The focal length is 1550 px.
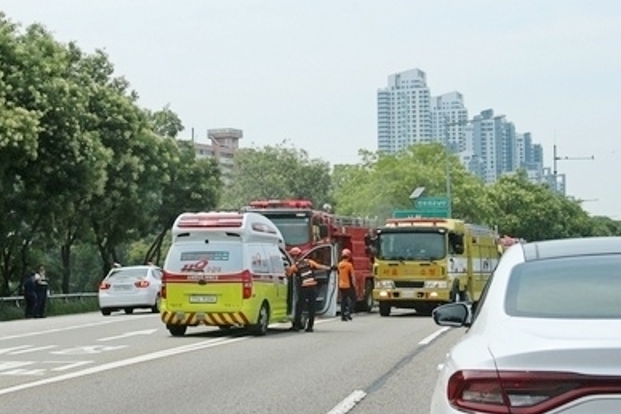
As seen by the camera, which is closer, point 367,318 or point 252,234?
point 252,234

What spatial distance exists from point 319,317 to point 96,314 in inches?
495

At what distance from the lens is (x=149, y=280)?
44.9 m

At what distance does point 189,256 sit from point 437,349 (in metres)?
5.77

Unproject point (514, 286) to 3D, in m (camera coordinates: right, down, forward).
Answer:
(0.93, 0.36, 7.08)

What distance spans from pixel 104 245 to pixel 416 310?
23.4m

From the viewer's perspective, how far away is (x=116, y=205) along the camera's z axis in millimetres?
56031

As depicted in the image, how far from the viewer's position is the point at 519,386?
19.3ft

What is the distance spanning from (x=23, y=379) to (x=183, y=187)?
5538 cm

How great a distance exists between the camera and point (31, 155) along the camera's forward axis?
1678 inches

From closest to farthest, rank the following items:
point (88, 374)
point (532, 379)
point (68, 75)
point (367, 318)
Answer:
point (532, 379)
point (88, 374)
point (367, 318)
point (68, 75)

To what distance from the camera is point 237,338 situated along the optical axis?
26493mm

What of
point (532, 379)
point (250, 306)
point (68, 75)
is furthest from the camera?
point (68, 75)

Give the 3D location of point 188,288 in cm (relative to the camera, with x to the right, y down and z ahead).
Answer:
(-212, 142, 2686)

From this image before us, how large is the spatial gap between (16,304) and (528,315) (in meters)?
45.0

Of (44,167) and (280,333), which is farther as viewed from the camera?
(44,167)

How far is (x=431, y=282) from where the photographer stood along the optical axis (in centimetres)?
4070

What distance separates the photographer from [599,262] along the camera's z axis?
7280 mm

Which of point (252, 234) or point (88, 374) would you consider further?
point (252, 234)

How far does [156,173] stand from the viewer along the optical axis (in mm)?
60611

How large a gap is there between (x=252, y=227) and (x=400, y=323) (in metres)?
7.30

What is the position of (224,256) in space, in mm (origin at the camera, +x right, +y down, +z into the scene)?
(-1480, 858, 26790)

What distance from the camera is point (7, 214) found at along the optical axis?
4822 centimetres
